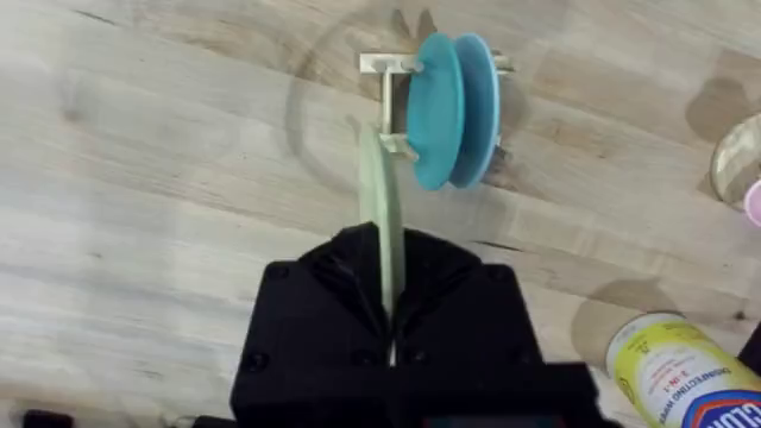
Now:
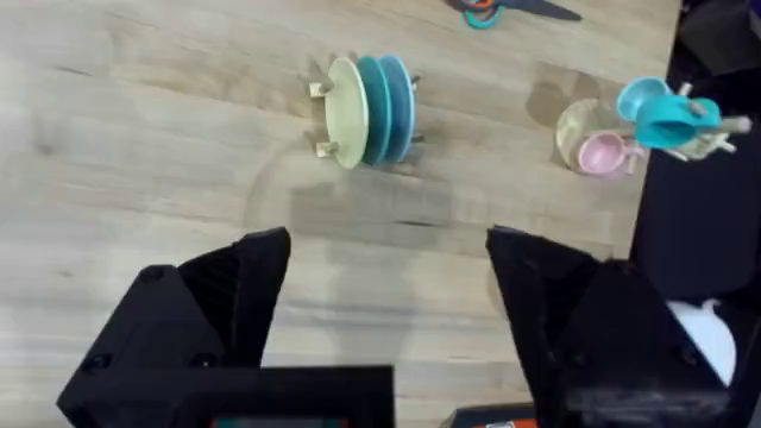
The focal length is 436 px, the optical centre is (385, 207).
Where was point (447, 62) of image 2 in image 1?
[588, 40]
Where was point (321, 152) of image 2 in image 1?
[393, 147]
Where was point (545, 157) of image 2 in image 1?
[692, 182]
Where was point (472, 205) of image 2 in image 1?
[576, 231]
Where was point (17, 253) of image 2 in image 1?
[46, 227]
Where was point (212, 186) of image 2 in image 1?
[258, 175]
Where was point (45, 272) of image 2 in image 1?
[76, 250]
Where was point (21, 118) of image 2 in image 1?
[42, 74]
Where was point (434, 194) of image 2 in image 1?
[530, 213]
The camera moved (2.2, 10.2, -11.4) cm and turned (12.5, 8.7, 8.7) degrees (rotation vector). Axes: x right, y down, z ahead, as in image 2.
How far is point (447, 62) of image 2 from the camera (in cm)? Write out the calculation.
Same point in image 1: (588, 40)
Lens distortion: small
Corrected for the turn = (588, 40) rotated by (-12.5, -8.7, -8.7) degrees = (486, 127)
Disparity in y = 127 - 62 = 65 px
Pixels from centre = 127 - 207 = -80 px
Depth = (focal length * move down - pixels from centre * move ahead) / disparity = (436 * 10.2 - (-80) * (-11.4)) / 65 = (4447.2 - 912) / 65 = 3535.2 / 65 = 54.4 cm
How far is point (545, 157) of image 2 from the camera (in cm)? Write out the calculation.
Same point in image 1: (692, 182)
Lens distortion: small
Corrected for the turn = (692, 182) rotated by (-12.5, -8.7, -8.7) degrees = (602, 238)
Disparity in y = 238 - 157 = 81 px
Pixels from centre = 238 - 207 = 31 px
Depth = (focal length * move down - pixels from centre * move ahead) / disparity = (436 * 10.2 - 31 * (-11.4)) / 81 = (4447.2 - (-353.4)) / 81 = 4800.6 / 81 = 59.3 cm
